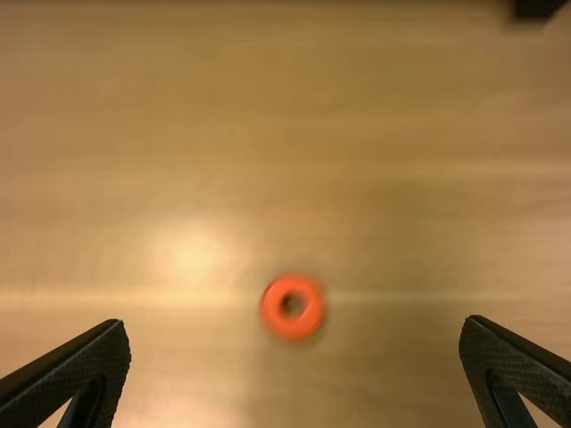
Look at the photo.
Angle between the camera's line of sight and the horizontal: 64 deg
